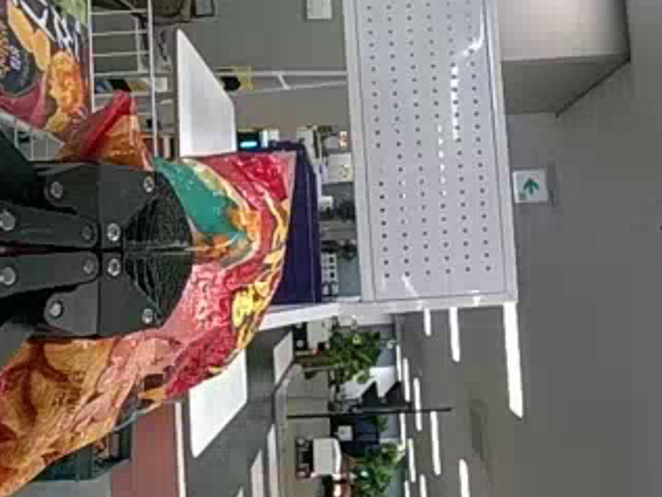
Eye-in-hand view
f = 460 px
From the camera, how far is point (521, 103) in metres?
About 2.75 metres from the camera.
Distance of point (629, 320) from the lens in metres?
Point (629, 320) sits about 2.31 metres away.
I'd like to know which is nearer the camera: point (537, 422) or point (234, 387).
The closer one is point (234, 387).
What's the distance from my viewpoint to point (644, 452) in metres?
It's roughly 2.23 metres from the lens.
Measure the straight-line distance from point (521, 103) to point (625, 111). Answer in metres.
They're about 0.63 metres apart.
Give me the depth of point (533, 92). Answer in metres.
It's 2.62 metres away.
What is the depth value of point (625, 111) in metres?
2.25 metres.
